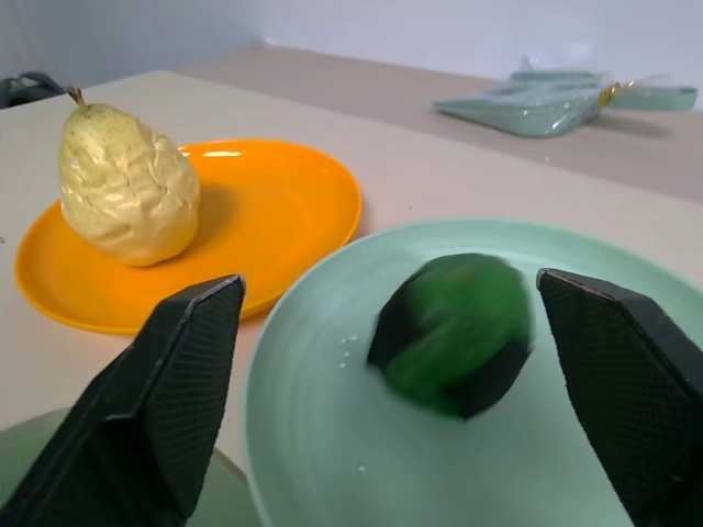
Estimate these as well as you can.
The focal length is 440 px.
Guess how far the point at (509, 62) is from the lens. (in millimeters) 473 mm
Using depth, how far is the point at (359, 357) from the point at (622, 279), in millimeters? 120 mm
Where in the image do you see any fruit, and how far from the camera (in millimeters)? (457, 336), 139 mm
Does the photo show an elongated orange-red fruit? no
